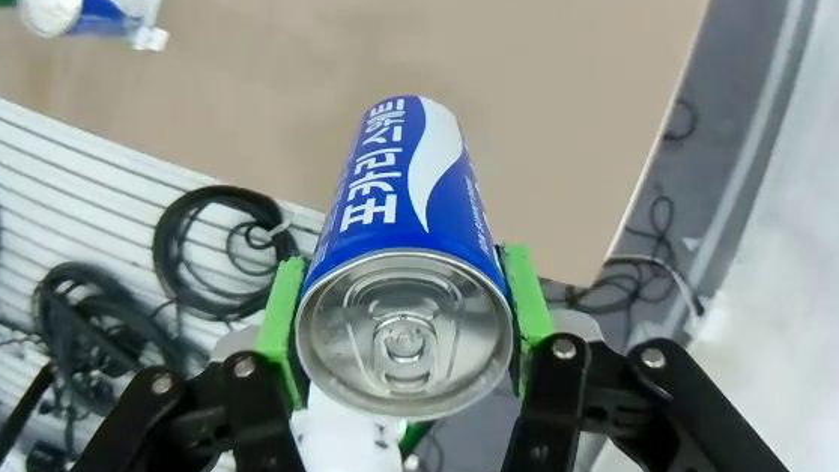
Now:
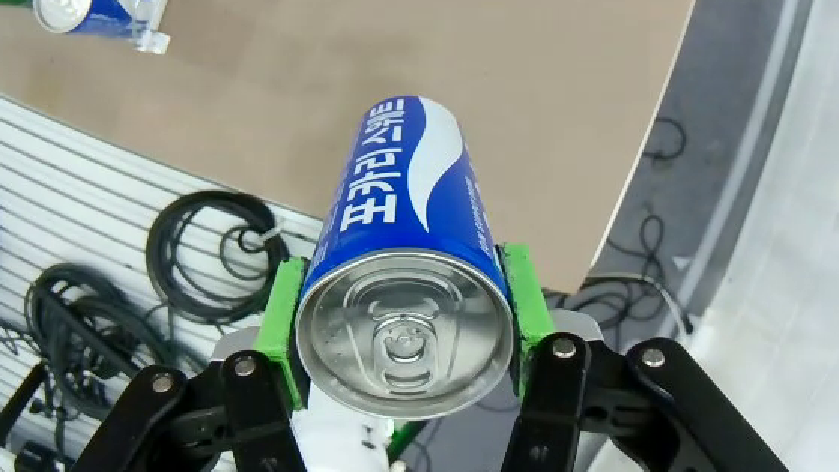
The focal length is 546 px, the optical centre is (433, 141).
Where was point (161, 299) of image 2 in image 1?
[169, 297]
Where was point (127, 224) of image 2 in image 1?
[132, 222]
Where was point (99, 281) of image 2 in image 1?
[105, 280]
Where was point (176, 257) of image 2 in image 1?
[183, 254]
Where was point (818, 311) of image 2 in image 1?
[829, 295]
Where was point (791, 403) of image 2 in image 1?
[802, 387]
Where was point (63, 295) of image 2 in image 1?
[70, 294]
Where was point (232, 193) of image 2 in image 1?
[238, 188]
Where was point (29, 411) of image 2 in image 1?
[38, 411]
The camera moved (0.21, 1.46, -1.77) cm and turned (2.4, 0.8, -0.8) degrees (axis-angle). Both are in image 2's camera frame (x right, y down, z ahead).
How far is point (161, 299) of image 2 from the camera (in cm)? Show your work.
Same point in image 1: (169, 297)
Lens distortion: too large to triangulate
Depth by eye ~ 63.2 cm
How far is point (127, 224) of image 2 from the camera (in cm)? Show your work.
Same point in image 1: (132, 222)
Lens distortion: too large to triangulate
Depth by eye ~ 61.1 cm
